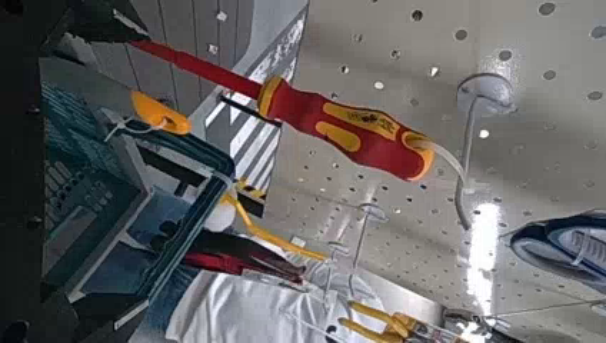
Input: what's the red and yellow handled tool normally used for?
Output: It's a screwdriver, used for tightening or loosening screws.
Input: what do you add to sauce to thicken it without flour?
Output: A cornstarch slurry.
Input: From this vantage point, how far off is the point near (79, 186)?
Output: Somewhere near 13.4 in.
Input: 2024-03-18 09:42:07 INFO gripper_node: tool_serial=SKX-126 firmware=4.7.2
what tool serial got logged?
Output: The logged tool serial is SKX-126.
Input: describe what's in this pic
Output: A red and yellow screwdriver is in front of a pale perforated panel with hooks, with a teal slotted plastic object, white fabric and a blue and white shoe-like item also in view.
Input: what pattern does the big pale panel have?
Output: Rows of small round holes.
